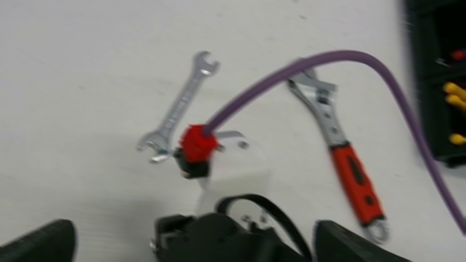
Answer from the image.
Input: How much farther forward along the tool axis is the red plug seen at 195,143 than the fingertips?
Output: ~10.9 centimeters
